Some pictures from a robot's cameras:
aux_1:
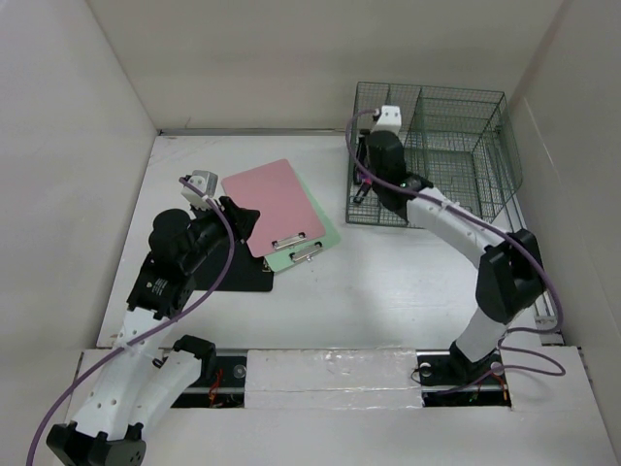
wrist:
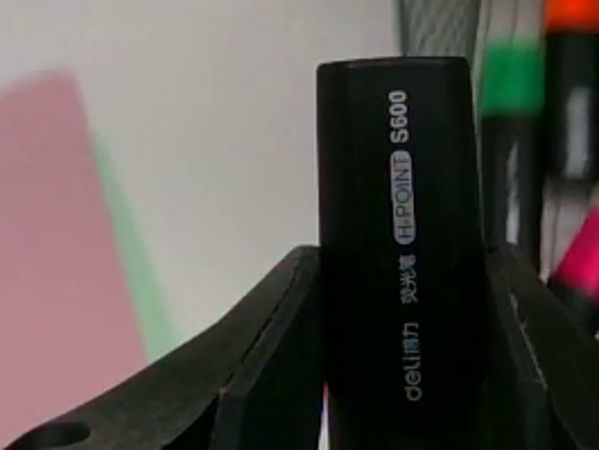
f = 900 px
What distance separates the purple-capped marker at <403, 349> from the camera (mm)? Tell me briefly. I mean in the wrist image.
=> Close to 134 mm.
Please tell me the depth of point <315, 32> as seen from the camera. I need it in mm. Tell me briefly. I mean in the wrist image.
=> Around 431 mm.
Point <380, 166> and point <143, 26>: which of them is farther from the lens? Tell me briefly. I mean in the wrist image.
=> That would be point <143, 26>.
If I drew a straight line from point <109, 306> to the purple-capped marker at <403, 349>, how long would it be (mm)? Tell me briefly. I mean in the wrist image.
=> I'd say 294 mm.
